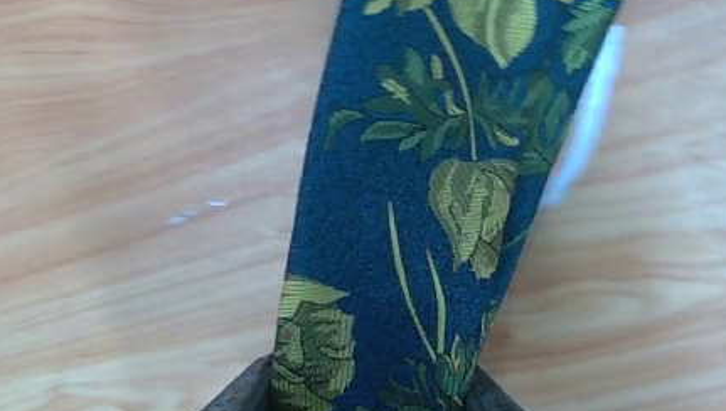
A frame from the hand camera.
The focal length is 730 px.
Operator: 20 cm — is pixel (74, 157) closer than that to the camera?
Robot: yes
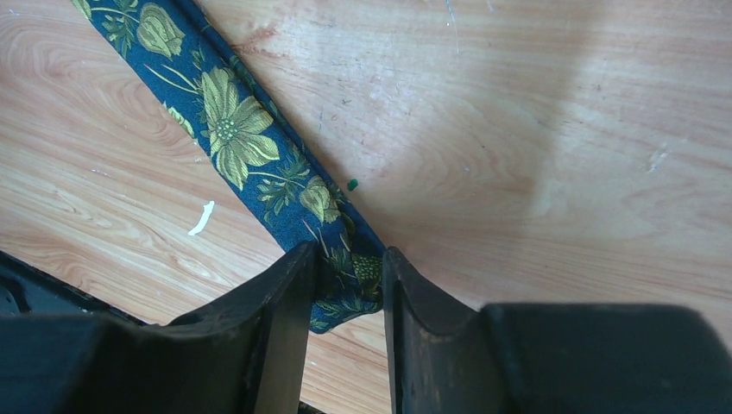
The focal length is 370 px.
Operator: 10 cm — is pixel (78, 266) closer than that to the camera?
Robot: no
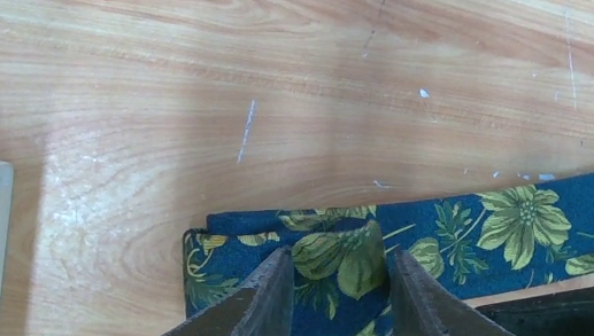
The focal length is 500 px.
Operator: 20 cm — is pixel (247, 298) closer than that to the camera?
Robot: yes
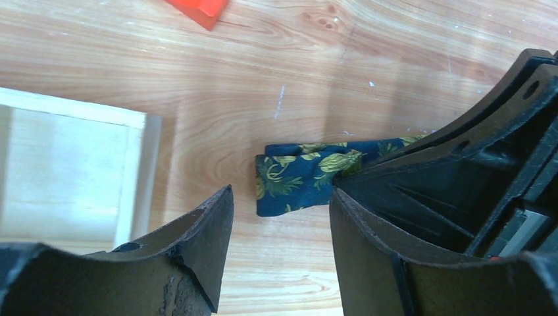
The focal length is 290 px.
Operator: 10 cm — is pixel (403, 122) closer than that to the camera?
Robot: no
